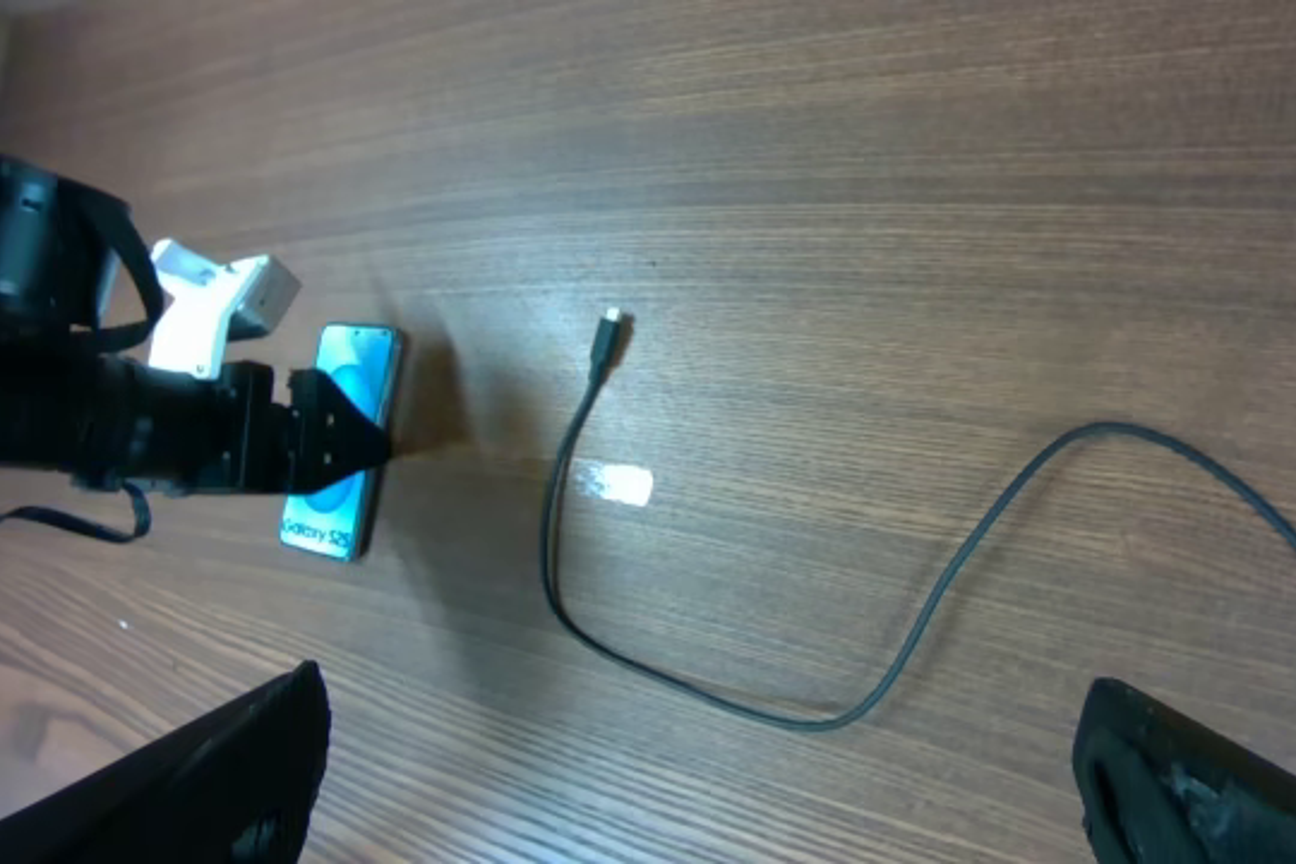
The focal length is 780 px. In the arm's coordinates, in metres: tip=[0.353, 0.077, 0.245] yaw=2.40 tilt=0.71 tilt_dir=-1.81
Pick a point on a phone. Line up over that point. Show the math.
Phone: pixel (322, 526)
Going straight down, the gripper lands at: (937, 617)
Error right in the image ≈ -0.358 m
Error up in the image ≈ 0.043 m
Image right, in the arm's axes = (cos(yaw), sin(yaw)) = (cos(2.40), sin(2.40)) = (-0.737, 0.675)
Image up, in the arm's axes = (-sin(yaw), cos(yaw)) = (-0.675, -0.737)
Move = error right · image right + error up · image up = -0.358 · (-0.737, 0.675) + 0.043 · (-0.675, -0.737) = (0.235, -0.273) m
Goal = tip + move = (0.353, 0.077) + (0.235, -0.273) = (0.588, -0.196) m
Distance to move = √(0.235² + (-0.273)²) = 0.360 m
Lined up to begin with (within 0.02 m)? 0.360 ≥ 0.02, so no
